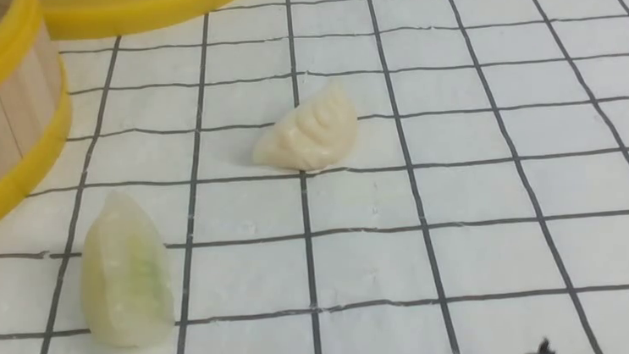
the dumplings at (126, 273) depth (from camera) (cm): 27.6
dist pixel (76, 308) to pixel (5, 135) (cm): 8.5
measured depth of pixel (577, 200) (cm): 32.5
